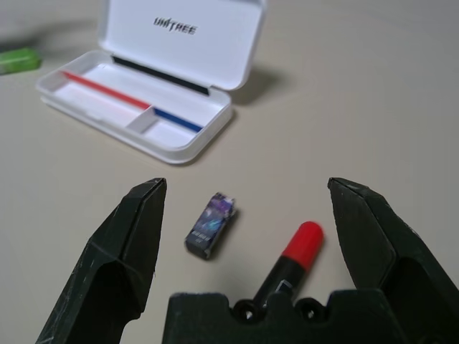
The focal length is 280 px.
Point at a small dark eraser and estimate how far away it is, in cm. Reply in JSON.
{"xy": [211, 225], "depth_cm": 17.3}
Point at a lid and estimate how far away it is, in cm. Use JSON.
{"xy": [179, 35], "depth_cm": 27.3}
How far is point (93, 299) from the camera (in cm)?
6.8
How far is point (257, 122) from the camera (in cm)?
25.1
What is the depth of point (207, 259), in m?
0.17
